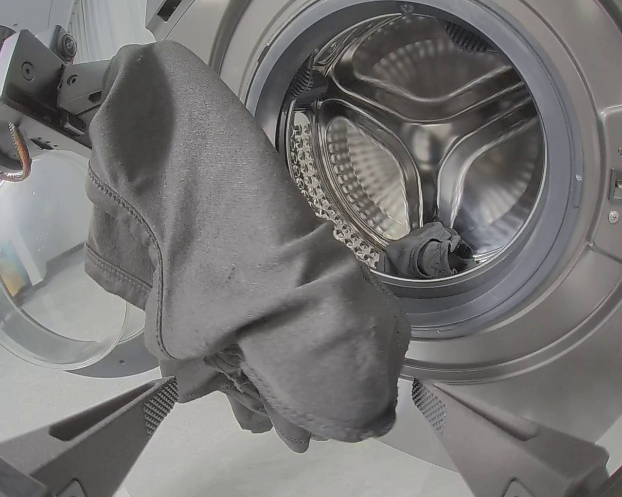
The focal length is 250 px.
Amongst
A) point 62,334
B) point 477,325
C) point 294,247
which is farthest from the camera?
point 62,334

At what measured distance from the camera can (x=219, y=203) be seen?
3.93 inches

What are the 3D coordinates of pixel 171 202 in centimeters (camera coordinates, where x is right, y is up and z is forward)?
(-6.0, 2.1, 10.0)

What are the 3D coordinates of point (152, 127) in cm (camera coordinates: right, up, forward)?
(-7.3, 5.8, 9.8)

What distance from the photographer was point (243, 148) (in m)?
0.100

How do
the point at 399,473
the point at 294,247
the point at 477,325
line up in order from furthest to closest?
1. the point at 399,473
2. the point at 477,325
3. the point at 294,247

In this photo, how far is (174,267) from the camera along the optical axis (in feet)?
0.328

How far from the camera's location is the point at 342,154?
538 millimetres

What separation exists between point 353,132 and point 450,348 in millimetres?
437

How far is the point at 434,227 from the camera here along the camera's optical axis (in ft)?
1.283

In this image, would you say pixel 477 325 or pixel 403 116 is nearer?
pixel 477 325

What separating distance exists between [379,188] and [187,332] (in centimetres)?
49.1

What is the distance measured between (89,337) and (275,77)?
44.1cm

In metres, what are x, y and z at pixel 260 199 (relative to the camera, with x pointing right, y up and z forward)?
(-0.019, 0.019, 0.097)

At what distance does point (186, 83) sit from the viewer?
0.102m

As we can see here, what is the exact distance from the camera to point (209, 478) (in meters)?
0.353

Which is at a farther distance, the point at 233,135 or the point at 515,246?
the point at 515,246

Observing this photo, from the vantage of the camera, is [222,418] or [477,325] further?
[222,418]

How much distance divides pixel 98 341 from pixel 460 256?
1.916ft

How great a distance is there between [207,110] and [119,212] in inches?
2.50

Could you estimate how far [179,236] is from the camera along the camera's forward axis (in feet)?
0.327

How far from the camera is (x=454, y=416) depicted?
6.8 centimetres

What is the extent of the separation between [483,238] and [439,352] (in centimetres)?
27.7
